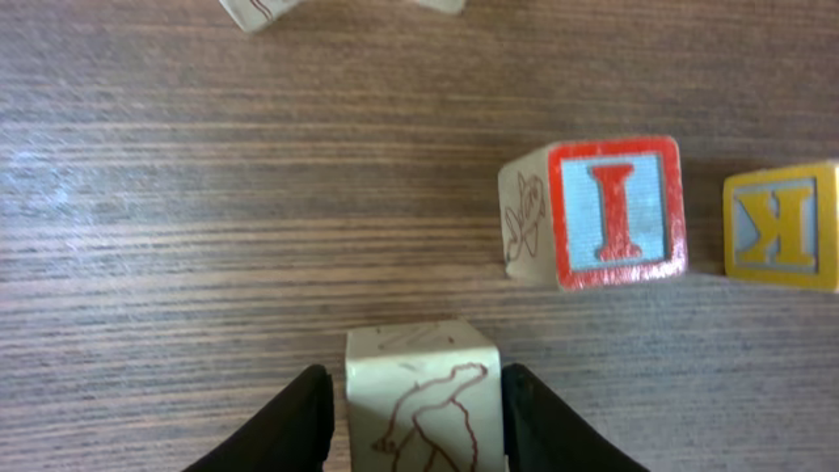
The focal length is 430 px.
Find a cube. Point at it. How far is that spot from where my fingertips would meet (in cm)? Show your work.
Where the fingertips would meet: at (417, 388), depth: about 9.5 cm
Cube: at (424, 367), depth: about 8.2 cm
Ahead = object depth - fingertip depth = 8.2 - 9.5 = -1.3 cm
Right of the fingertips: about 0.1 cm
Down from the fingertips: about -0.9 cm
Straight-line distance = sqrt(ahead^2 + right^2 + down^2) = sqrt((-1.3)^2 + 0.1^2 + (-0.9)^2) = 1.6 cm
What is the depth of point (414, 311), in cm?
11.5
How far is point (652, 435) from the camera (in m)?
0.124
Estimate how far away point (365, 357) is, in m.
0.084
